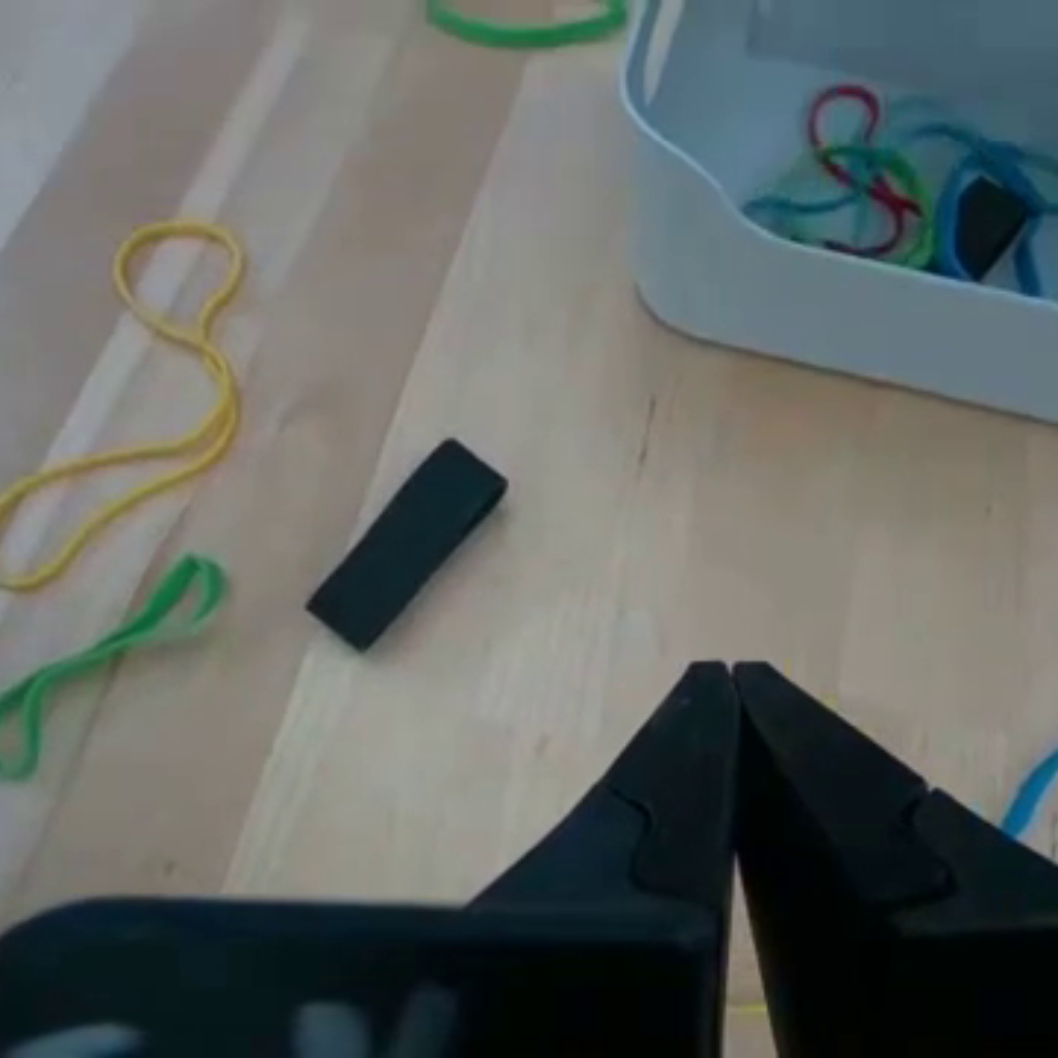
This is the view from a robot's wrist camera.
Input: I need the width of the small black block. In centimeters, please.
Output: 2.1 cm.
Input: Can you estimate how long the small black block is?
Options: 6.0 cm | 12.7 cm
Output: 6.0 cm
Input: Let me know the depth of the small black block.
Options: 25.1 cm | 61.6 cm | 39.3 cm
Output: 25.1 cm
